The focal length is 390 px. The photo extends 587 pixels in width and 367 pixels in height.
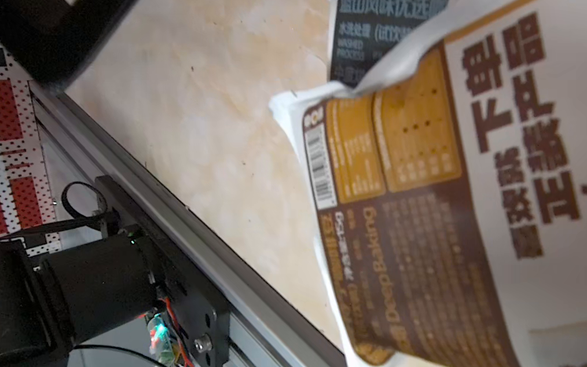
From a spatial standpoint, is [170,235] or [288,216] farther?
[170,235]

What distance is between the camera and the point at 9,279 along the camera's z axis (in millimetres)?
283

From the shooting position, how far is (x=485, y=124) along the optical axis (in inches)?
2.98

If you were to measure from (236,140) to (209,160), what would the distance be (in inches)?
1.35

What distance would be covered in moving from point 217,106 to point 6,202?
47.2 centimetres

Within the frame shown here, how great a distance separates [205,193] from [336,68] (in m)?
0.152

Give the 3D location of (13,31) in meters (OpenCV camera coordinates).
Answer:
(-0.076, -0.040, 0.137)

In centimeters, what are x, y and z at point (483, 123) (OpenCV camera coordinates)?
(4.0, -1.2, 7.6)

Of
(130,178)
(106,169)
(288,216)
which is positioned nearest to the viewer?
(288,216)

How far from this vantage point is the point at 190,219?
0.972ft

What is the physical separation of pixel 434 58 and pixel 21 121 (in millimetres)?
590

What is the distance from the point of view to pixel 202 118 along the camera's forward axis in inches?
9.88

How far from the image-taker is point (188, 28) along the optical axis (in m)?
0.240

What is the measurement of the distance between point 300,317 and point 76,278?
16.4 centimetres

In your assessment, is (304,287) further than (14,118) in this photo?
No

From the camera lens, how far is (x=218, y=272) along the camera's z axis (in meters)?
0.274

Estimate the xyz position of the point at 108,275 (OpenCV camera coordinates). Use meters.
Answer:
(-0.121, 0.060, 0.308)

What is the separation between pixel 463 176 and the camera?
80 mm

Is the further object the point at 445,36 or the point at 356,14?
the point at 356,14

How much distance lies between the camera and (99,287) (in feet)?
0.999

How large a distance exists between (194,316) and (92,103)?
20.6 centimetres

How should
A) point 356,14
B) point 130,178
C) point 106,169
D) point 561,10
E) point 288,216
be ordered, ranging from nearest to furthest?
point 561,10 < point 356,14 < point 288,216 < point 130,178 < point 106,169

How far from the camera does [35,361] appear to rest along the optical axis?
27.6 centimetres
